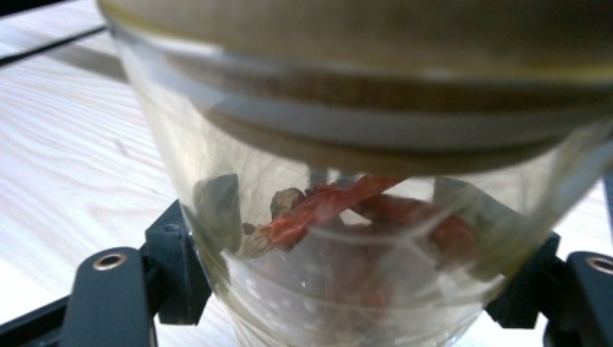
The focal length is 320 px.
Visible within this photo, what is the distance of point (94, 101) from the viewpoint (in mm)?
317

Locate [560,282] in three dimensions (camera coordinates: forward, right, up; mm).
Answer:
(67, 54, -24)

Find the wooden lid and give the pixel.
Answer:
(376,28)

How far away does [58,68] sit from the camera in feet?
1.218

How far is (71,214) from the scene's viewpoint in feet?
0.693

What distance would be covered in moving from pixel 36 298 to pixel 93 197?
7.3cm

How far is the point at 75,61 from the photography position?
38.6 cm

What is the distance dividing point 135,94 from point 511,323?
0.356 m

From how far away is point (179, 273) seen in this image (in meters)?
0.071

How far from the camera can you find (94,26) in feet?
1.561

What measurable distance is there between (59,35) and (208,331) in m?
0.509

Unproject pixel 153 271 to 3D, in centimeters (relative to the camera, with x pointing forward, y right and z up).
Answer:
(6.9, -3.4, -2.2)

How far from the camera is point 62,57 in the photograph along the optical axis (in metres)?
0.396

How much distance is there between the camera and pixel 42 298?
16.9 cm

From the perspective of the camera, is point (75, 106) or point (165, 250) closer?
point (165, 250)

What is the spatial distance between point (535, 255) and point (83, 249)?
226 mm

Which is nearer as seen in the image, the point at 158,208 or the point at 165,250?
the point at 165,250

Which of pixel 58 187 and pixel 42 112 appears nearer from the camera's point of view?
pixel 58 187
